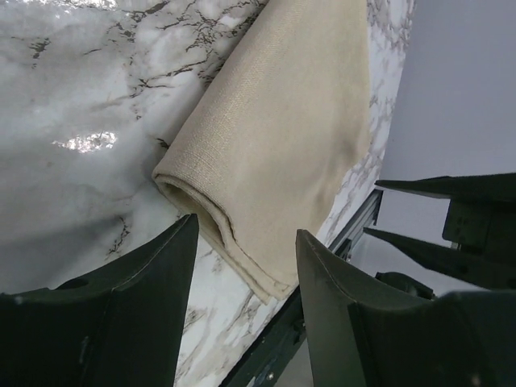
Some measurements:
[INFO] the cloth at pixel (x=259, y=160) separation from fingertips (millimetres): 90
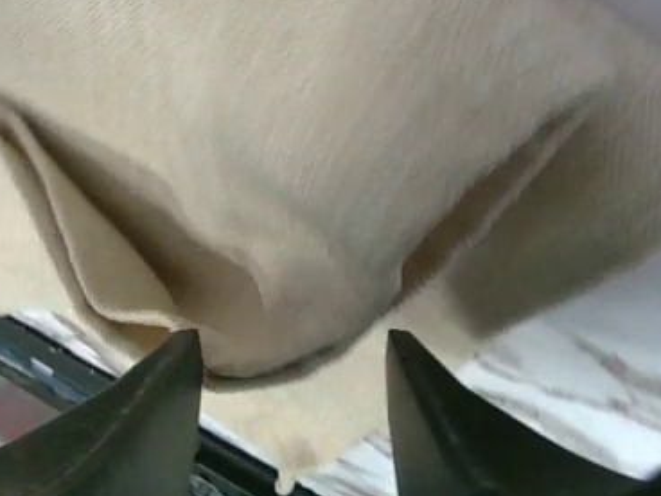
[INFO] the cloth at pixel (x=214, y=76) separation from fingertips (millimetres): 57
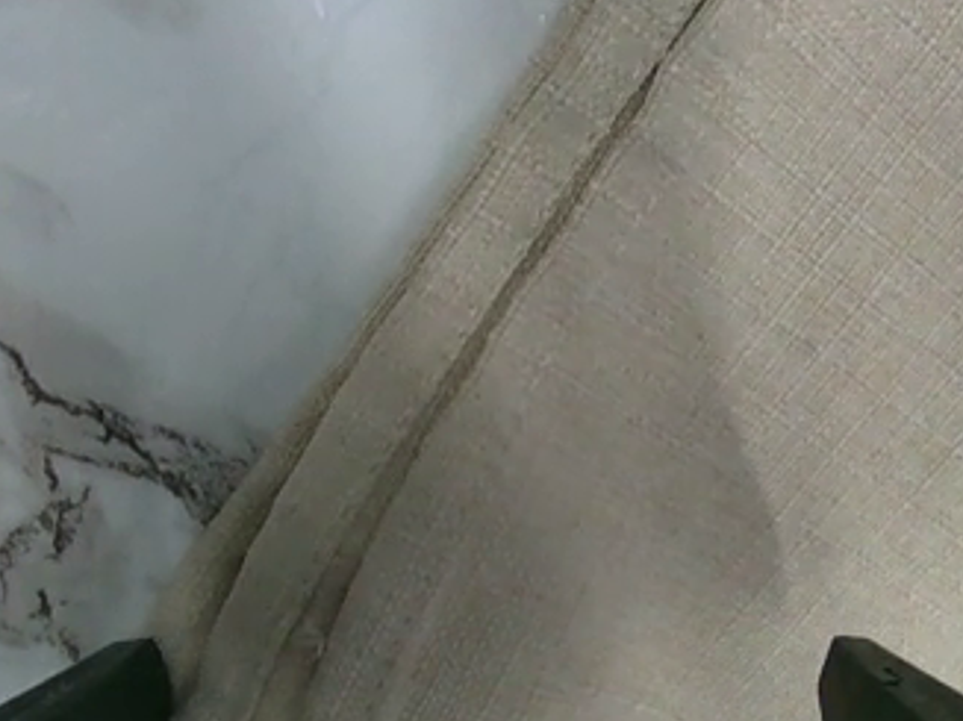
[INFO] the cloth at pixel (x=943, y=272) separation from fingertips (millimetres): 77
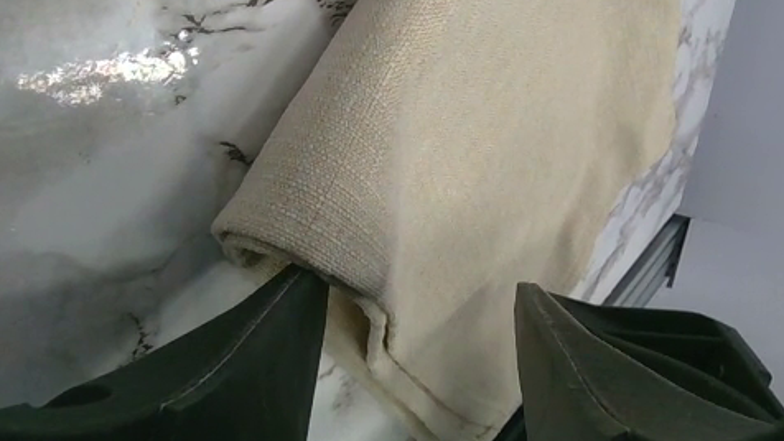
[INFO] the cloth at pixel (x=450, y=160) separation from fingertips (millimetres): 75
